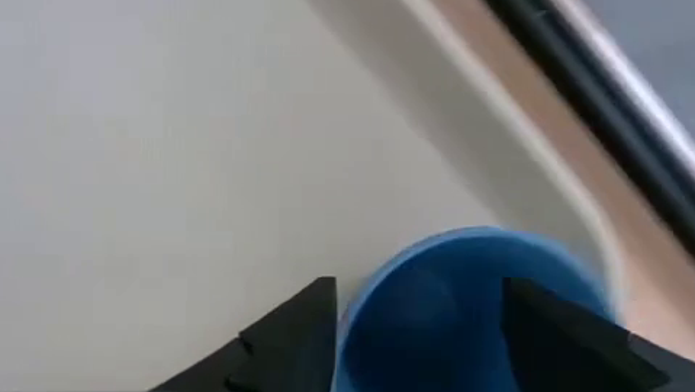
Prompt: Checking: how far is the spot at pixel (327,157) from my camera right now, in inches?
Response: About 8.9 inches from the camera.

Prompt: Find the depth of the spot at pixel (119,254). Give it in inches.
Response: It's 8.4 inches away.

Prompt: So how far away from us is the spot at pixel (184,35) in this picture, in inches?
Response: Roughly 8.8 inches.

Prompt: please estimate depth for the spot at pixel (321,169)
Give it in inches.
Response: 8.9 inches from the camera.

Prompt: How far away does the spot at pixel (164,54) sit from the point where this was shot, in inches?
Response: The spot at pixel (164,54) sits about 8.8 inches away.

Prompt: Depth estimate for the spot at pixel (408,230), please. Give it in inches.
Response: The camera is 8.9 inches from the spot at pixel (408,230).

